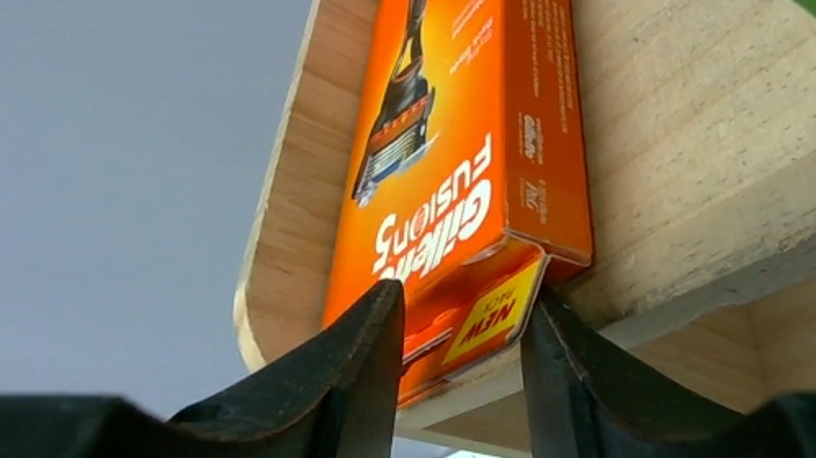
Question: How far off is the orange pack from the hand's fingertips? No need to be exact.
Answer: 0.02 meters

